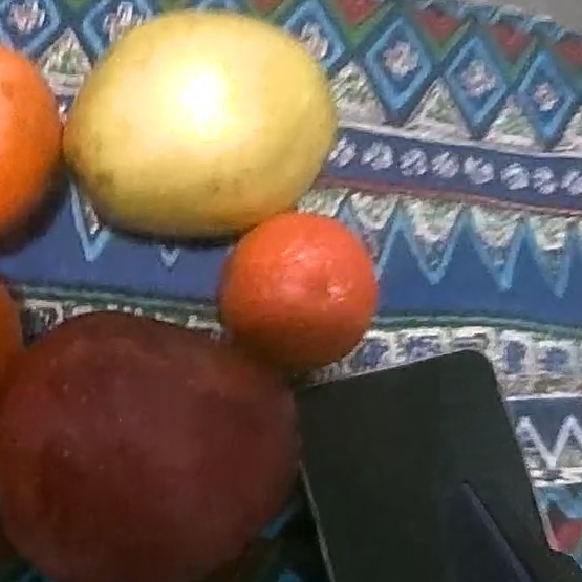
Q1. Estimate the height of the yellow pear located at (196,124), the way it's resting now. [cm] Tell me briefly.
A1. The yellow pear located at (196,124) stands 6.2 cm high.

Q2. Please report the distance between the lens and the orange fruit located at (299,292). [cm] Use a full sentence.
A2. The orange fruit located at (299,292) has a depth from the camera of 17.2 cm.

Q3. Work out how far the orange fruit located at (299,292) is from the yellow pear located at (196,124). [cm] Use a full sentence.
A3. The vector from the orange fruit located at (299,292) to the yellow pear located at (196,124) has a length of 5.2 cm.

